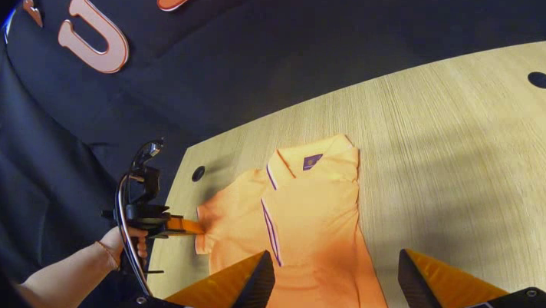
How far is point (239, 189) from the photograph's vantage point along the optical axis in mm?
515

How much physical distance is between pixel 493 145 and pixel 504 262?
0.624 ft

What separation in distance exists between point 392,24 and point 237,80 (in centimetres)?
35.8

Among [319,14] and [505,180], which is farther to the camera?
[319,14]

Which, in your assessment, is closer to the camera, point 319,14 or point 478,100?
point 478,100

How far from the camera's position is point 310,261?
1.012 feet

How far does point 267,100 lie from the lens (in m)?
0.60

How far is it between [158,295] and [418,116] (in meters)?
0.73

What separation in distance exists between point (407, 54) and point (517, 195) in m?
0.38

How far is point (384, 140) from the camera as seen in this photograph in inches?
14.85

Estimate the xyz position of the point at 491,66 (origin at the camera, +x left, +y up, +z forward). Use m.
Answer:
(-0.416, 0.206, 0.313)

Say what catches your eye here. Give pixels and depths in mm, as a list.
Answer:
- shirt (320, 302): 261 mm
- wooden table (527, 179): 183 mm

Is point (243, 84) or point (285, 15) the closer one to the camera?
point (285, 15)

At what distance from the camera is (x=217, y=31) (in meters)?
0.42

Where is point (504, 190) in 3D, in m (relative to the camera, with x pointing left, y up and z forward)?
(-0.281, -0.054, 0.201)

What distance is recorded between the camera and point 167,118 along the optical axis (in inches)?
27.61

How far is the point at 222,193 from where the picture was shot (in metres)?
0.55

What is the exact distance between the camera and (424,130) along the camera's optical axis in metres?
0.34
